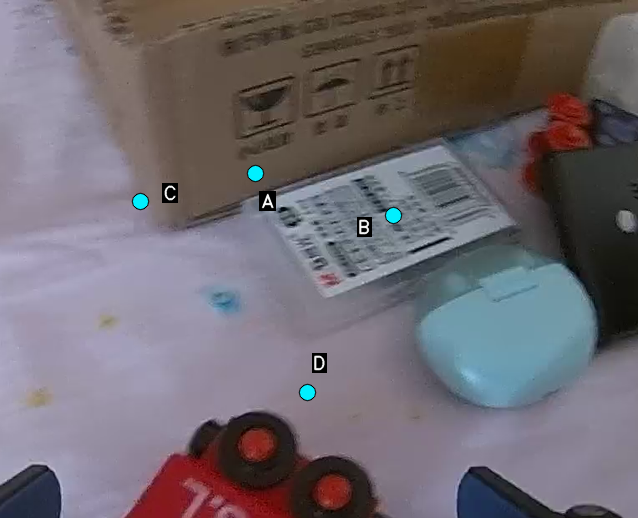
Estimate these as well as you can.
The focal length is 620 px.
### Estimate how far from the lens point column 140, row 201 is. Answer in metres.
0.215 metres

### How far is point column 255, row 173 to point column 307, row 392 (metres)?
0.075 metres

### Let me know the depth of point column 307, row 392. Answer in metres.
0.175 metres

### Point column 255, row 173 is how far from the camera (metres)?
0.206 metres

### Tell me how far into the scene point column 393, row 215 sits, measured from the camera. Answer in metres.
0.208 metres

